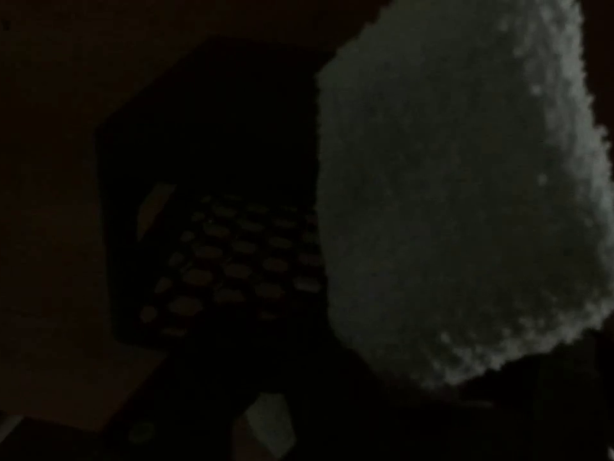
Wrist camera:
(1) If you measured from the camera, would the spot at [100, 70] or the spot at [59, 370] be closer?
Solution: the spot at [100, 70]
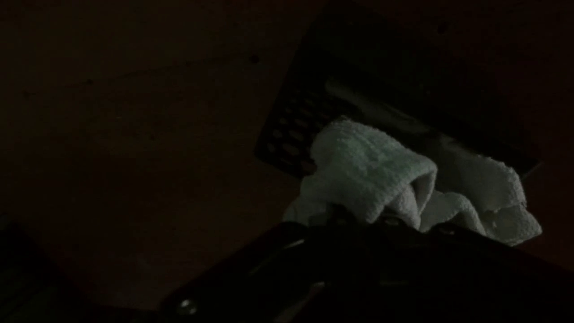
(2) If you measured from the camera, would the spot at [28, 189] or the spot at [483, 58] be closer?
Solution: the spot at [483, 58]
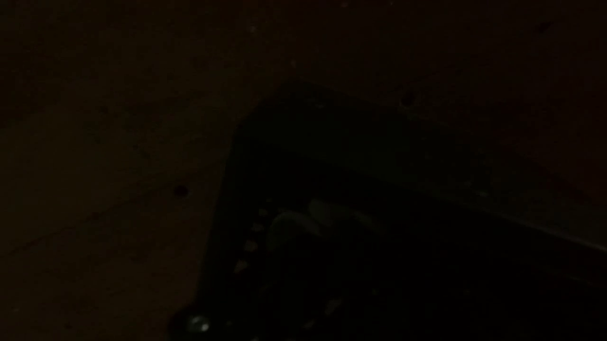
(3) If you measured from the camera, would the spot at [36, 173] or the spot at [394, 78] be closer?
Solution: the spot at [394, 78]
